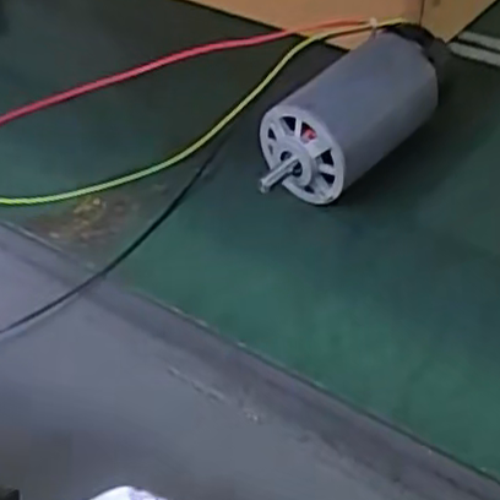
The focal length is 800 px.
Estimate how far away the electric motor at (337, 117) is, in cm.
62.8
